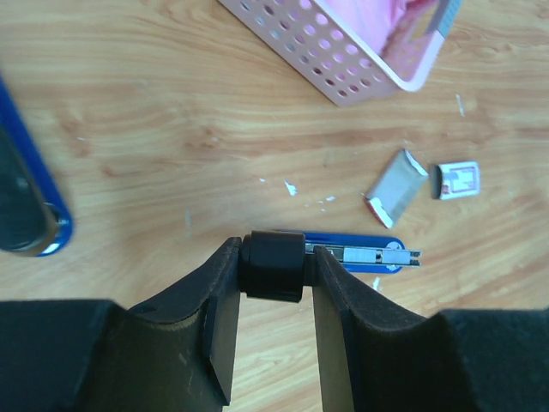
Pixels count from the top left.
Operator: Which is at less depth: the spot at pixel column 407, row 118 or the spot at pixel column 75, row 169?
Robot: the spot at pixel column 75, row 169
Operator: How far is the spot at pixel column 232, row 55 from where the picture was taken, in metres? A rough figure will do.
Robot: 0.27 m
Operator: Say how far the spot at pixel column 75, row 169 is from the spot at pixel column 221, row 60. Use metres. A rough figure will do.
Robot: 0.14 m
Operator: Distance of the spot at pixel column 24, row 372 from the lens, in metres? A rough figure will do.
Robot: 0.03 m
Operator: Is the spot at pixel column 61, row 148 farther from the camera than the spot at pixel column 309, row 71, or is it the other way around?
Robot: the spot at pixel column 309, row 71
